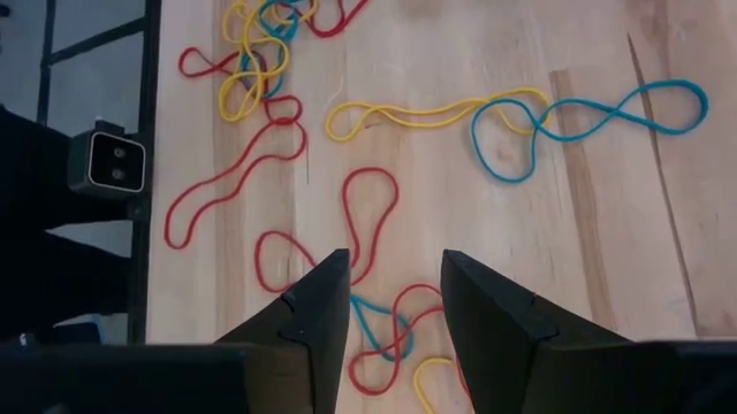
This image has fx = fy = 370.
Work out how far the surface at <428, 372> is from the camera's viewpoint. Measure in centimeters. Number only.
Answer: 22.3
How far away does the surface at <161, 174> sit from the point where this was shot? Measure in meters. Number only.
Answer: 0.321
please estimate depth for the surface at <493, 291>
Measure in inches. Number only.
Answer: 3.1
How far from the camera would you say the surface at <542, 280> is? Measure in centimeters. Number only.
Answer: 21.0
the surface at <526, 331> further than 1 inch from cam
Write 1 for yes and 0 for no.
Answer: 1
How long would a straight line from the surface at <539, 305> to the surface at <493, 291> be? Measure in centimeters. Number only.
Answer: 0.9
